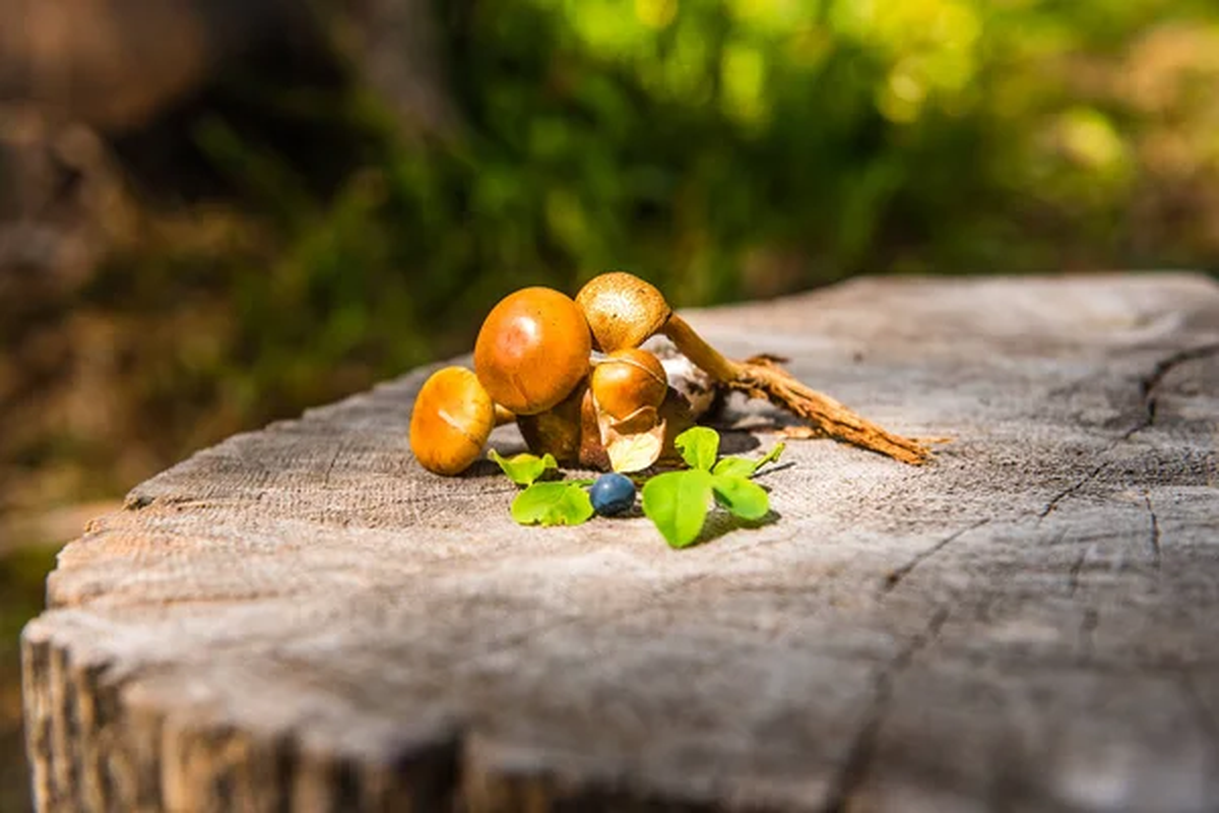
Q1. Give me the depth of the honey mushroom seen at column 754, row 377. Roughly is fine. Don't use digits.
A1. Forty-one centimetres

Q2. Measure how far the green leaf seen at column 553, row 505 and the mushroom cluster seen at column 602, row 383 are from each other. Roughly is fine. Don't use digits.
A2. Four centimetres

Q3. Has the orange mushroom cap seen at column 533, row 350 got more than 90 centimetres of space between it and the camera? Write 1 for yes and 0 for no.
A3. 0

